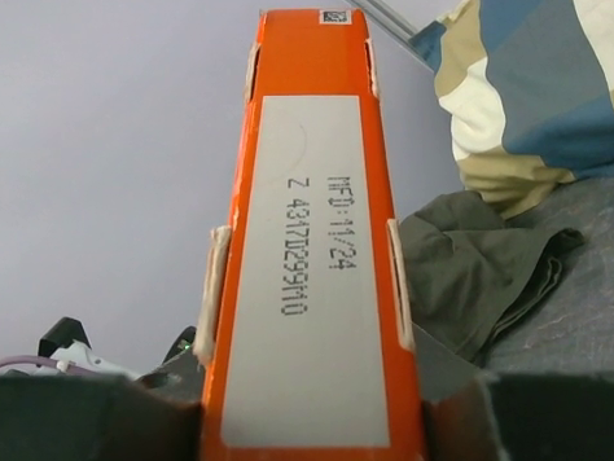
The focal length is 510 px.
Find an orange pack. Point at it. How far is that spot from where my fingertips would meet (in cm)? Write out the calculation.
Where the fingertips would meet: pixel (321, 281), depth ≈ 14.9 cm
Orange pack: pixel (311, 403), depth ≈ 6.3 cm
Forward = object depth − fingertip depth = 6.3 − 14.9 = -8.6 cm
Right of the fingertips ≈ 0.0 cm
Down from the fingertips ≈ 0.3 cm
Straight-line distance = √(forward² + right² + down²) = √((-8.6)² + 0.0² + 0.3²) = 8.6 cm
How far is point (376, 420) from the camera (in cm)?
6.2
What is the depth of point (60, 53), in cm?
82.7
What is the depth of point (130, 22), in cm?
86.3
